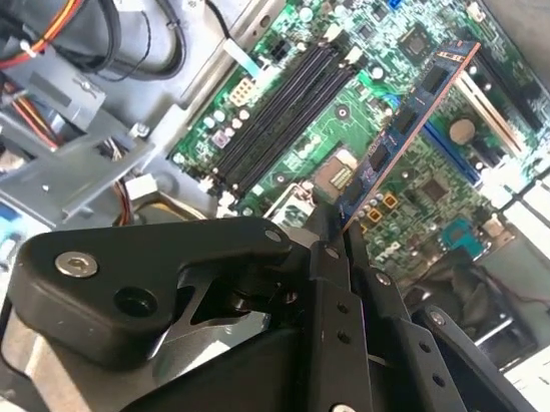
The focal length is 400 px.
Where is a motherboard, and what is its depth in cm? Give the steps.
Location: (282, 137)
Edges: (265, 32), (486, 217)
Span in pixels = √((486 − 265)² + (217 − 32)²) = 288 px
Real span ≈ 23.4 cm
Depth = focal length × real span / span in pixels = 400 × 23.4 / 288 = 32.5 cm
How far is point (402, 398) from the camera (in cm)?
8.0
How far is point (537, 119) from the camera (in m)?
0.316
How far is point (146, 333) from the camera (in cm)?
6.5
